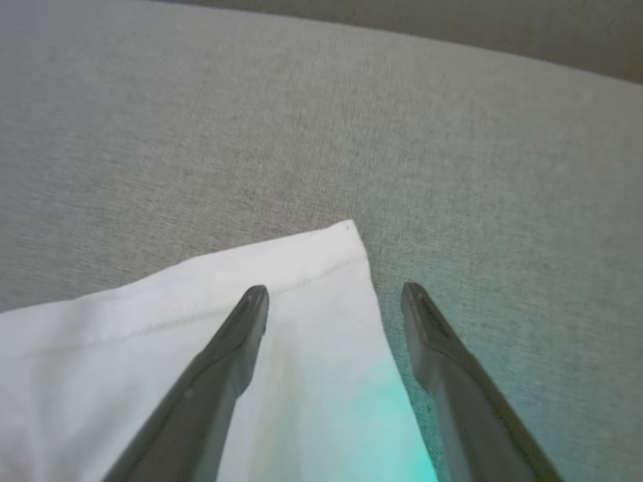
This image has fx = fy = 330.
<question>What's the camera's distance to the spot at pixel (91, 158)?
[1] 14.4cm [2] 6.6cm [3] 31.4cm</question>
<answer>1</answer>
<question>Okay, the spot at pixel (313, 231) versus the spot at pixel (261, 78): which one's closer to the camera?
[1] the spot at pixel (313, 231) [2] the spot at pixel (261, 78)</question>
<answer>1</answer>
<question>What's the camera's distance to the spot at pixel (517, 276)?
[1] 2.3cm [2] 12.0cm [3] 4.0cm [4] 6.9cm</question>
<answer>2</answer>
<question>Depth of the spot at pixel (463, 136) from the viewer?
[1] 14.2cm [2] 46.8cm [3] 7.8cm [4] 25.8cm</question>
<answer>1</answer>
<question>how far away is the spot at pixel (222, 270) from the camera in this shot
[1] 65.2cm [2] 12.6cm [3] 37.7cm [4] 21.7cm</question>
<answer>2</answer>
<question>What's the camera depth reading for the spot at pixel (611, 383)?
[1] 10.8cm [2] 5.0cm [3] 23.1cm [4] 2.3cm</question>
<answer>1</answer>
